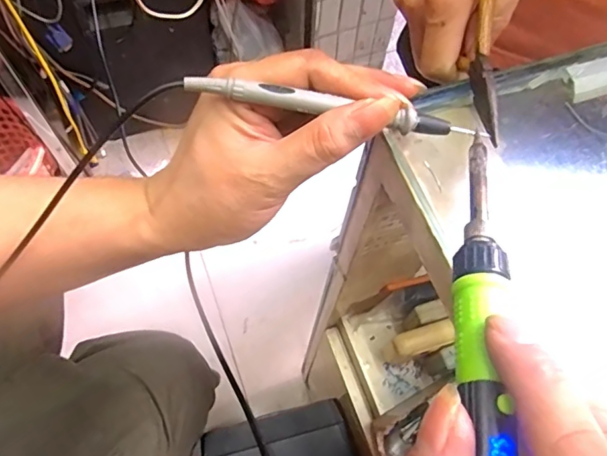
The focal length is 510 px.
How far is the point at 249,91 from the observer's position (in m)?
0.237

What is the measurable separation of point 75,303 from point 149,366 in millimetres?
711

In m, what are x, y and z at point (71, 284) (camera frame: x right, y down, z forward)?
(-0.138, 0.033, 0.299)

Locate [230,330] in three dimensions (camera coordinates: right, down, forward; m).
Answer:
(-0.161, 0.226, 1.119)

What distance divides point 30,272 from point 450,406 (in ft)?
0.770

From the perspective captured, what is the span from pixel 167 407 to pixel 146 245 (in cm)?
27.9

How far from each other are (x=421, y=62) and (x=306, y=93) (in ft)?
0.331

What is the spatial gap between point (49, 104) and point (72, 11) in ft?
0.842

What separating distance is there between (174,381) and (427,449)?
0.409 metres

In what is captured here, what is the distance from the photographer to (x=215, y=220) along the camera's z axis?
260 mm

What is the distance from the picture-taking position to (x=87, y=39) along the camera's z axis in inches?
39.59

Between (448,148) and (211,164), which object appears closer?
(211,164)

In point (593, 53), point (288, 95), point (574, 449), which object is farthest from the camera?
point (593, 53)

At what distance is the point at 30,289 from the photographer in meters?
0.291

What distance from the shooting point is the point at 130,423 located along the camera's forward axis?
46.7 centimetres

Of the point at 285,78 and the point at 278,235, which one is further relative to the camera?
the point at 278,235

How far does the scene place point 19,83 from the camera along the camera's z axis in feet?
3.423

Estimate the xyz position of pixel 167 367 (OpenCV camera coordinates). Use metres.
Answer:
(-0.139, 0.143, 0.518)

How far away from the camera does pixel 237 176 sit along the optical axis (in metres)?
0.247

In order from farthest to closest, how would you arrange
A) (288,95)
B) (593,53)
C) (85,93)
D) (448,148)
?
(85,93), (593,53), (448,148), (288,95)

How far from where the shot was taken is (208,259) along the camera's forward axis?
1.219 meters

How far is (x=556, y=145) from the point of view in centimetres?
27.0

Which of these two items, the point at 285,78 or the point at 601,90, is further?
the point at 601,90
